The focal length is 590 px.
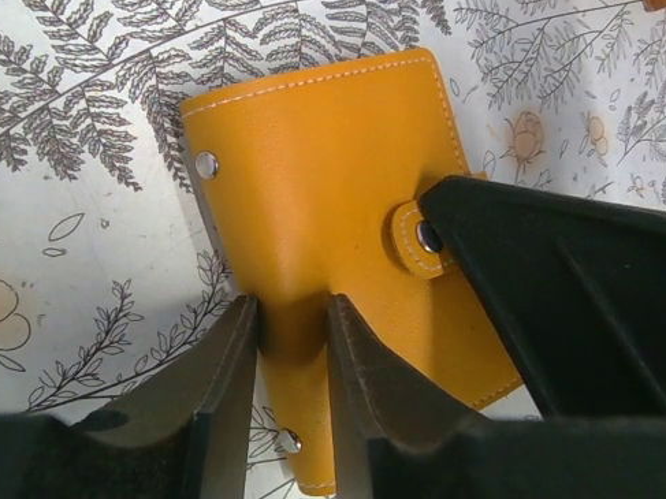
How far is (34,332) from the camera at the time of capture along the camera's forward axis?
0.410ft

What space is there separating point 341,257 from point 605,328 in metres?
0.064

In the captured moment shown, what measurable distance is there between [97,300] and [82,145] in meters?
0.036

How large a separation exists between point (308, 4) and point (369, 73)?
2.9 cm

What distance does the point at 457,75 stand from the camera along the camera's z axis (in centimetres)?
20.0

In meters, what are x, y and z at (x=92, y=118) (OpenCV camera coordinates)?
(-0.056, -0.030, 0.132)

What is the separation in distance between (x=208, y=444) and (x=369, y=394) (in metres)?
0.026

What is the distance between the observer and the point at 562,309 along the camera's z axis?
0.472ft

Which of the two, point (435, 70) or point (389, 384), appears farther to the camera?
point (435, 70)

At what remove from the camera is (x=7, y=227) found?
0.400 feet

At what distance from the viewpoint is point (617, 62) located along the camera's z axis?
10.07 inches

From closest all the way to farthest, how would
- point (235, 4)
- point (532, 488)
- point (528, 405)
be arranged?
1. point (532, 488)
2. point (235, 4)
3. point (528, 405)

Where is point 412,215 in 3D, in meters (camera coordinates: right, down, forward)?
(0.021, -0.009, 0.162)

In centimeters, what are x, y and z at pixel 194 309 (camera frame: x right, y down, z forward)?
(-3.5, 1.5, 14.6)

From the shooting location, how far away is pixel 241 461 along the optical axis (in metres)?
0.105

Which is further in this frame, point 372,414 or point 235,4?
point 235,4

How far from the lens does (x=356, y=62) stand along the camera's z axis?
0.156 metres

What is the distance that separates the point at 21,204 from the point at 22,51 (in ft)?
0.111

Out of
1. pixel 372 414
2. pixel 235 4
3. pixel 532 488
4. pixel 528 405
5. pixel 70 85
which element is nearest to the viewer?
pixel 532 488

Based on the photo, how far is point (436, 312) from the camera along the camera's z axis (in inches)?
6.59

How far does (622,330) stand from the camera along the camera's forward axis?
0.445 ft

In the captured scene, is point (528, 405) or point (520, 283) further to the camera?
point (528, 405)

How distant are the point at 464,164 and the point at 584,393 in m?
0.071
